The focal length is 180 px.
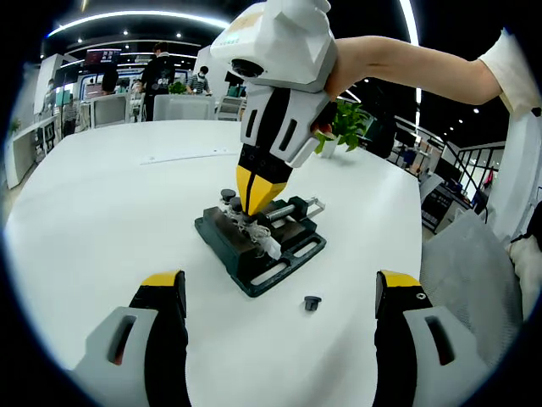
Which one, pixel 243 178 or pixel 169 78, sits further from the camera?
pixel 169 78

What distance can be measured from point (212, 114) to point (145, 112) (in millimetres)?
1602

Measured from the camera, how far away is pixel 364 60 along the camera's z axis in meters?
0.11

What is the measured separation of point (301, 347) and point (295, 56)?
0.23 m

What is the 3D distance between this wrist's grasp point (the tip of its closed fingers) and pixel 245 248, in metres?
0.07

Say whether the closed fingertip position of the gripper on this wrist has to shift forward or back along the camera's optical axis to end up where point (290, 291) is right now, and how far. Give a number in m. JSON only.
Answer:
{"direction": "forward", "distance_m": 0.069}

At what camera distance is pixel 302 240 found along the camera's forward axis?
0.843ft

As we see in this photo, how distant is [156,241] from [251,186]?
5.93 inches

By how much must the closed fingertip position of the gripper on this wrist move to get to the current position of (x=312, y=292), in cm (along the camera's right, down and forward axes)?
(3.8, 5.6, 7.3)

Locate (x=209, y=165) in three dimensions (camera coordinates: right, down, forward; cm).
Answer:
(-17.3, -7.8, 42.7)

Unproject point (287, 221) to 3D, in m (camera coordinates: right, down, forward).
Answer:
(0.015, 0.038, 0.264)

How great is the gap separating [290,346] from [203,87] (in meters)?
4.48

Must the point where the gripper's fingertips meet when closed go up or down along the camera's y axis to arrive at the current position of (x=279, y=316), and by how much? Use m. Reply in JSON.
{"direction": "down", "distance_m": 0.065}

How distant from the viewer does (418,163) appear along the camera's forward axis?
3.70 m

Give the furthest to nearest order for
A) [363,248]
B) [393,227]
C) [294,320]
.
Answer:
1. [393,227]
2. [363,248]
3. [294,320]

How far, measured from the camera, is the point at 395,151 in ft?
12.35

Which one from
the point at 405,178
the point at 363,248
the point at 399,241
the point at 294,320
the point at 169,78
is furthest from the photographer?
the point at 169,78

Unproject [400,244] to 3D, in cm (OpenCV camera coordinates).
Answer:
(27.5, 10.8, 31.8)

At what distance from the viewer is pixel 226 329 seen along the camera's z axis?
127mm

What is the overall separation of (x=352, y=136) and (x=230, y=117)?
305.1 centimetres

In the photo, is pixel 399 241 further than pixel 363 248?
Yes

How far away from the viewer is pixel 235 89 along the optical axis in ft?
11.70

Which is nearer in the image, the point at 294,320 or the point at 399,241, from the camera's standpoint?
the point at 294,320

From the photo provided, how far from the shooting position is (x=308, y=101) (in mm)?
121

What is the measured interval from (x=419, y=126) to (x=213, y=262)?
661.1cm

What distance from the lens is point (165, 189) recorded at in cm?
29.1

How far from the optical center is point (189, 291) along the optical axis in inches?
5.91
